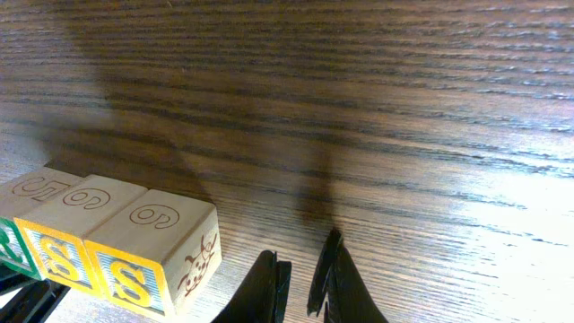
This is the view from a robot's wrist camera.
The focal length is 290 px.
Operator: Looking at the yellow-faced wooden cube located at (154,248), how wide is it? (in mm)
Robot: ~48 mm
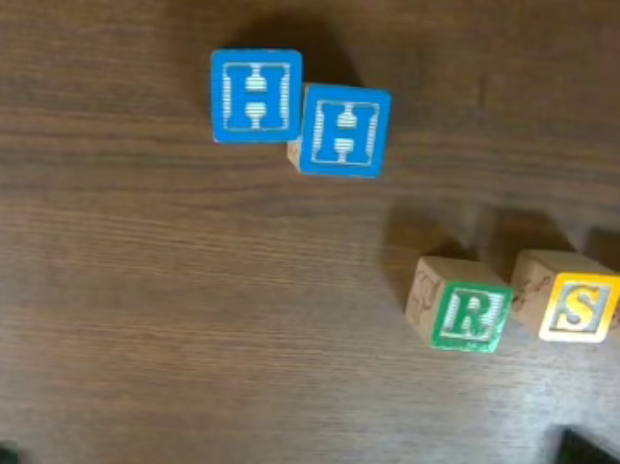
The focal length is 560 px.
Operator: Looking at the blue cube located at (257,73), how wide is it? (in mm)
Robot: ~30 mm
